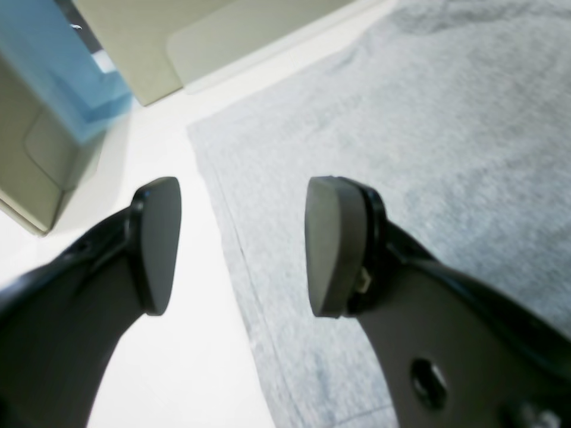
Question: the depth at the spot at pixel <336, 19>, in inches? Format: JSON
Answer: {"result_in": 24.8}

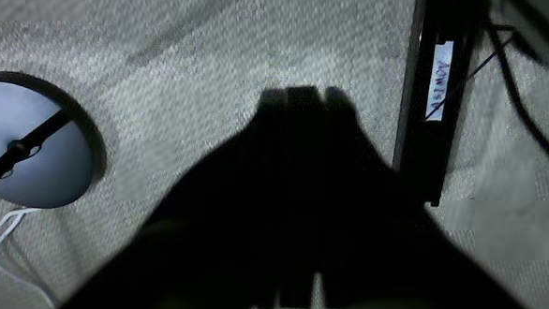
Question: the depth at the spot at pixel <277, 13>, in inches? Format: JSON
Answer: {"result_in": 27.9}

